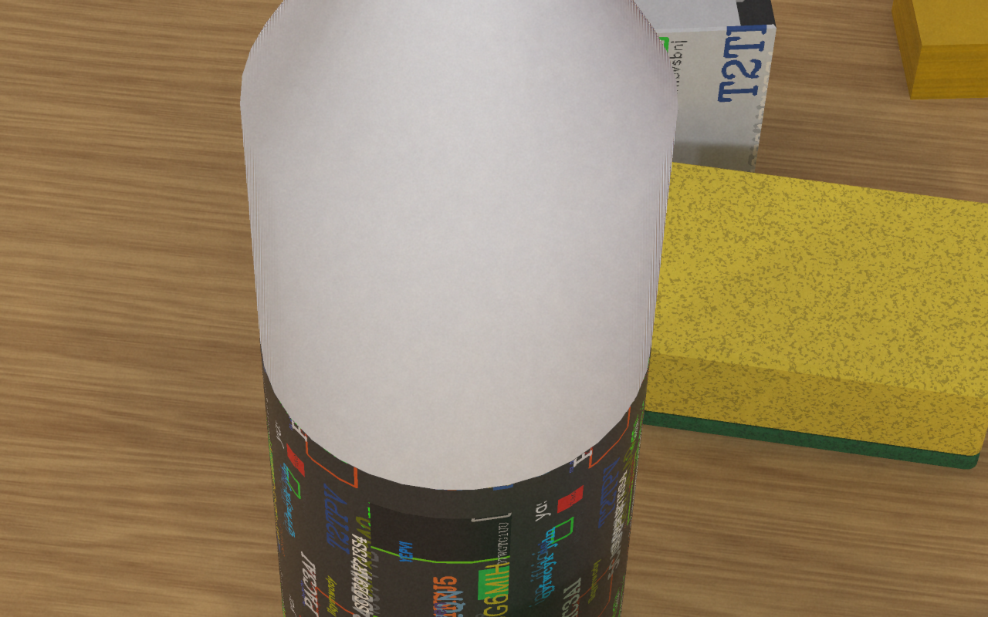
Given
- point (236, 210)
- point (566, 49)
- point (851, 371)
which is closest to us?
point (566, 49)

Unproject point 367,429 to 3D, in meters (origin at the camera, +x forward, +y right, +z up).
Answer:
(0.535, -0.027, -0.025)

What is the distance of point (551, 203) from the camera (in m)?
0.484

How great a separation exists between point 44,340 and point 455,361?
0.930 ft

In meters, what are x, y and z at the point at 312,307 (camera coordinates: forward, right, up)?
(0.514, -0.037, 0.000)

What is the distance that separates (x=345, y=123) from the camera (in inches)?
18.91

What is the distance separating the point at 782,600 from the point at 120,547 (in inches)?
7.34

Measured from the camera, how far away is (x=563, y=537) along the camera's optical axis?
57.4 centimetres

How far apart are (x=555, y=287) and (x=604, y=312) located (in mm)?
22

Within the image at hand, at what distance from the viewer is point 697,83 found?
76.2 centimetres

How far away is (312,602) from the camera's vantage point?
2.002 feet

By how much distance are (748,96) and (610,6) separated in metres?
0.286

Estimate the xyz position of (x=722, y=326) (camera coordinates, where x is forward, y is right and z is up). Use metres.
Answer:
(0.723, 0.065, -0.005)

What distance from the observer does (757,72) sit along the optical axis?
76.0cm

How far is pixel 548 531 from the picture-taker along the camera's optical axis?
1.863 feet

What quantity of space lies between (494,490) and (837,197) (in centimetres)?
24.2

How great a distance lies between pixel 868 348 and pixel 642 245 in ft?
0.724

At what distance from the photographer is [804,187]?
2.482ft

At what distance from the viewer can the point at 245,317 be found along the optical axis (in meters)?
0.770

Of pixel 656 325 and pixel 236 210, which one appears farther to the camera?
pixel 236 210

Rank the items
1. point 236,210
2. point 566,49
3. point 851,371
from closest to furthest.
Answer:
point 566,49 < point 851,371 < point 236,210

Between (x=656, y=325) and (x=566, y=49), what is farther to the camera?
(x=656, y=325)
